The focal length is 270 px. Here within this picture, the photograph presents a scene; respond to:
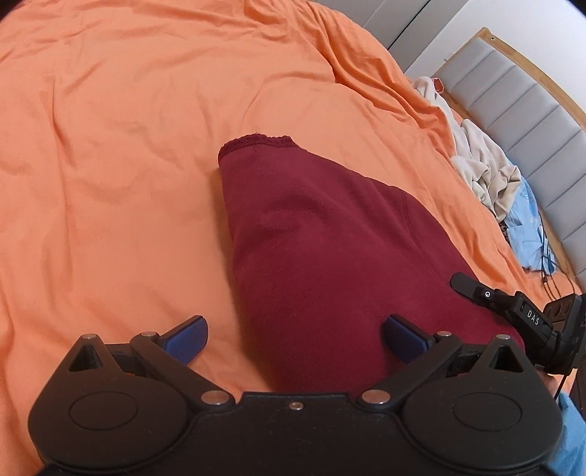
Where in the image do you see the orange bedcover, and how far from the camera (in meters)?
(129, 153), 0.195 meters

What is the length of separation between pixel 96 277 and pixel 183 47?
399 millimetres

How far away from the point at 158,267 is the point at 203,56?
36.6 centimetres

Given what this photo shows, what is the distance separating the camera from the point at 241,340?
0.17 m

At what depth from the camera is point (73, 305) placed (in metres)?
0.12

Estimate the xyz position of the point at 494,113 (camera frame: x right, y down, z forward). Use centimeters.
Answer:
(97.3, -67.9, 94.5)

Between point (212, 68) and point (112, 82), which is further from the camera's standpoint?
point (212, 68)

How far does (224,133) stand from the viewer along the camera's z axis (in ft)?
0.86

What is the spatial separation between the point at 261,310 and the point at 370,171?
29.3 centimetres

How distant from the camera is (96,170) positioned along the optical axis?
0.566 feet

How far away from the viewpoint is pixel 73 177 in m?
0.16

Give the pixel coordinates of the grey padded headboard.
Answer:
(531, 110)

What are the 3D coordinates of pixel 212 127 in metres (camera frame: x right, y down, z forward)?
(-0.087, -0.132, 0.259)

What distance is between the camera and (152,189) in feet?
0.63

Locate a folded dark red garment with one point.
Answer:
(330,249)

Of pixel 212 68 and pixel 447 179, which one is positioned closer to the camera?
pixel 212 68

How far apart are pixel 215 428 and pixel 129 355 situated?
0.181ft

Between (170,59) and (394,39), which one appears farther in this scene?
(394,39)

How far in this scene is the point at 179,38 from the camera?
1.116 ft

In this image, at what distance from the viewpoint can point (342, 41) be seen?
1.899ft
